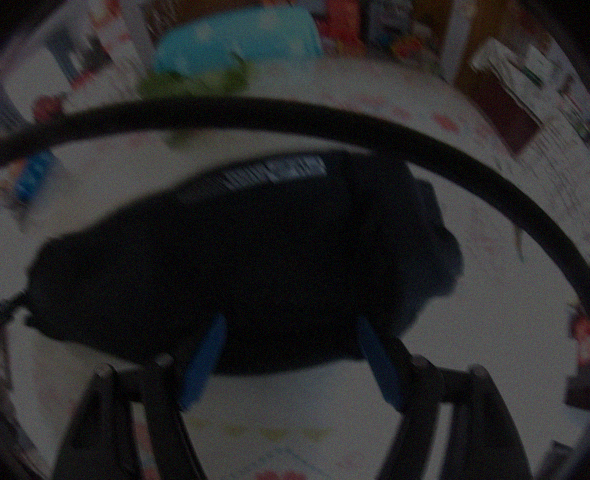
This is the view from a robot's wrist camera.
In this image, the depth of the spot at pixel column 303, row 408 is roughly 12.8 cm.
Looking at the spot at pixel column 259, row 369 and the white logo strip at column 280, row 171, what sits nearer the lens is the spot at pixel column 259, row 369.
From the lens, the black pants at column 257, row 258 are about 16.0 cm away.
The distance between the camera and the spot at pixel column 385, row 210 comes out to 15.0 cm.
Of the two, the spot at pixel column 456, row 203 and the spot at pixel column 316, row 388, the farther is the spot at pixel column 456, row 203.
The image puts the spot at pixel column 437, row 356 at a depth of 13.2 cm.
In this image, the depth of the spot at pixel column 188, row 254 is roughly 16.5 cm.
